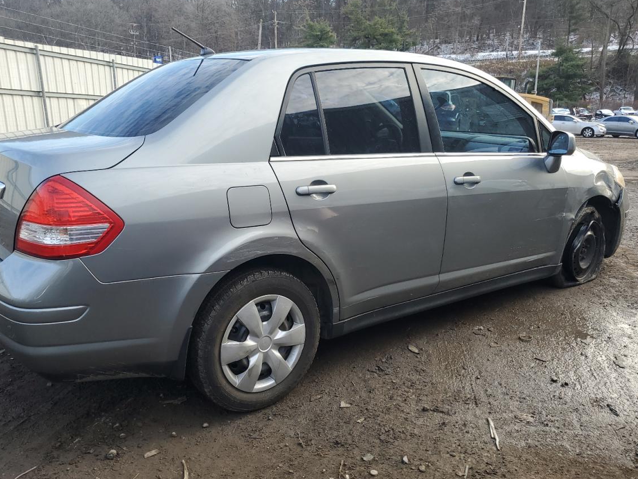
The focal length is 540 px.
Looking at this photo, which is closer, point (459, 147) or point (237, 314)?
point (237, 314)

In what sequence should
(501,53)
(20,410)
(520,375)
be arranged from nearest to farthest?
(20,410) < (520,375) < (501,53)

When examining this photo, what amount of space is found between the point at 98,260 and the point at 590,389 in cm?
257

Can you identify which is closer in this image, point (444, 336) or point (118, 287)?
point (118, 287)

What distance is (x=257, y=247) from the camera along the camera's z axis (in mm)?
2403

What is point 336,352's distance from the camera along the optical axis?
3.32m

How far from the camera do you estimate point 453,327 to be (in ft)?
12.1

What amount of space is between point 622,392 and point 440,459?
126cm

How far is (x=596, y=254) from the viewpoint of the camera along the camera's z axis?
452cm

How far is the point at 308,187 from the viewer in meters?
2.57

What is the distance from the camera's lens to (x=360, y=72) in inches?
118

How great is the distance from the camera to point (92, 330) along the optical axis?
212 centimetres

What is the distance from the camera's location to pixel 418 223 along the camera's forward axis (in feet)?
9.92

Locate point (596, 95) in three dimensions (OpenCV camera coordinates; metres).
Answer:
(30.12, -15.61, 60.33)

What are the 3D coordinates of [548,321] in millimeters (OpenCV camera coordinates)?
(1587, 568, 3809)

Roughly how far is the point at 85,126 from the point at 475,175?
2.21 meters

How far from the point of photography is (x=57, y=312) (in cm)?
204

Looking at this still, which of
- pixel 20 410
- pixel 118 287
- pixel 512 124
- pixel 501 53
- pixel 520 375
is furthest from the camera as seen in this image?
pixel 501 53

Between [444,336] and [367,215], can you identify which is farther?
[444,336]

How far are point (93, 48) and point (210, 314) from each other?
136 feet

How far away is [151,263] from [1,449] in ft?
3.52

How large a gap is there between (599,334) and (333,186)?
221 centimetres

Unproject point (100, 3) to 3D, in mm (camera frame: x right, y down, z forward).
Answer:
(-20662, -22325, 51034)
